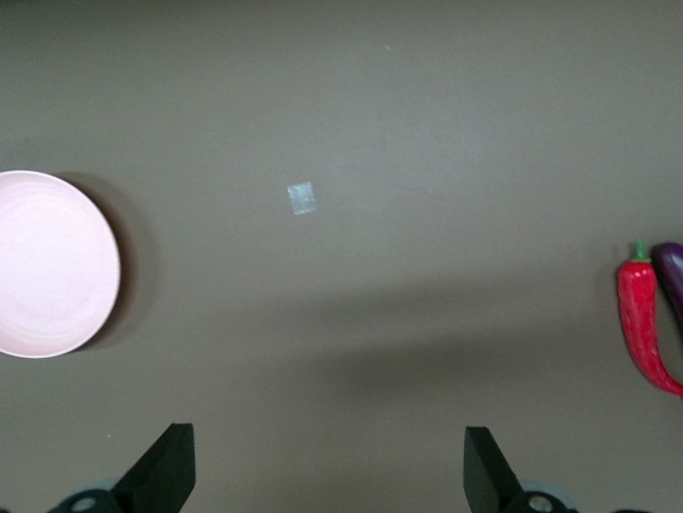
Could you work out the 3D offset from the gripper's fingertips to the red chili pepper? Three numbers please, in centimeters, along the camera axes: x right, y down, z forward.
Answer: (27.8, -4.7, 27.6)
